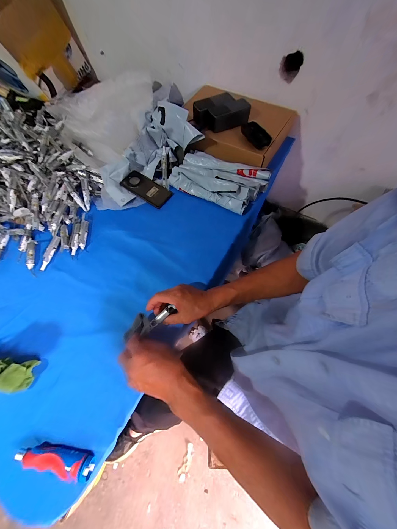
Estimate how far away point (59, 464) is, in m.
0.324
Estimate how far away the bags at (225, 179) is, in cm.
58.2
